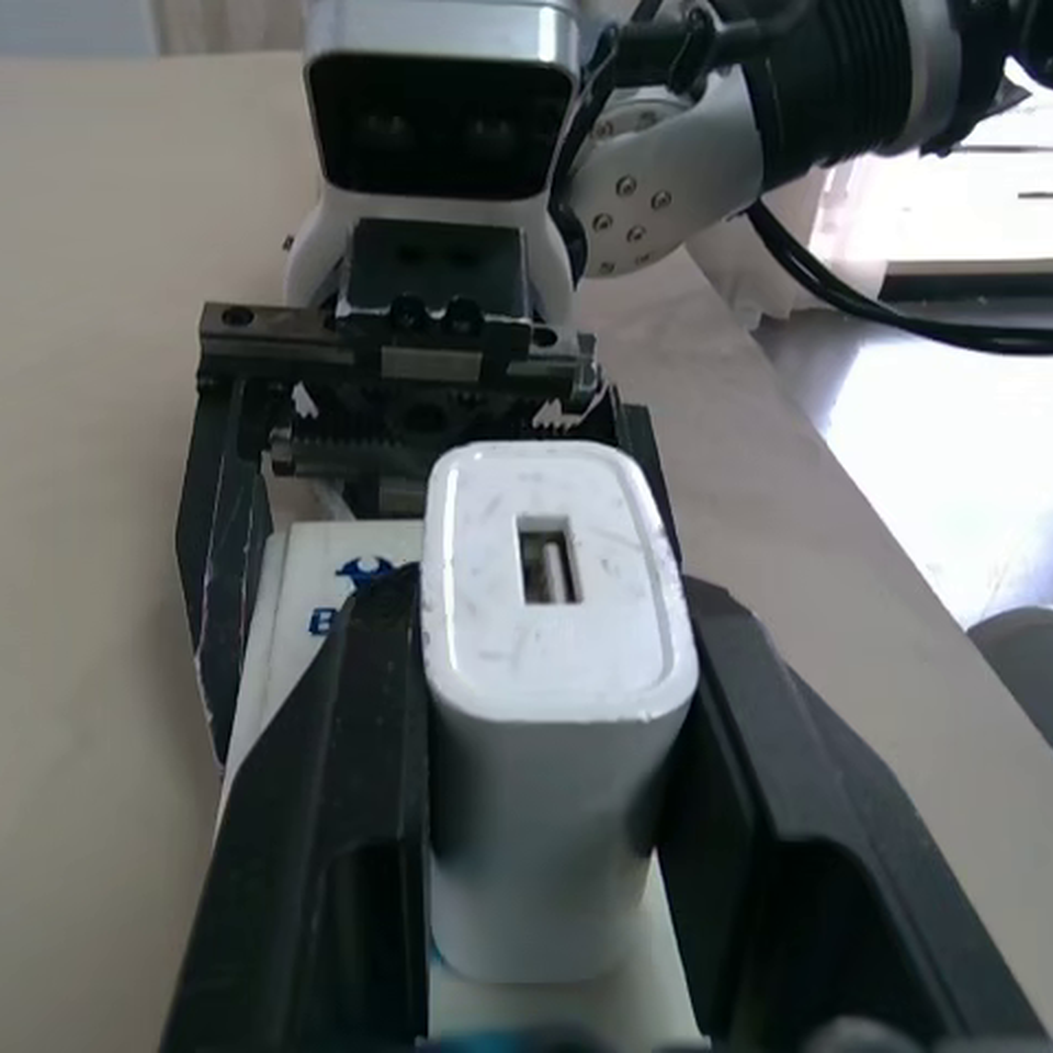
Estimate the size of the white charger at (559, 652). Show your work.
True span ≈ 5.7 cm
Opposite edges: (553, 441), (569, 980)
Apparent span = √((569 − 553)² + (980 − 441)²) = 539 px
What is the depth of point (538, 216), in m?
0.17
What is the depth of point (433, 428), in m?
0.17
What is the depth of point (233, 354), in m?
0.17
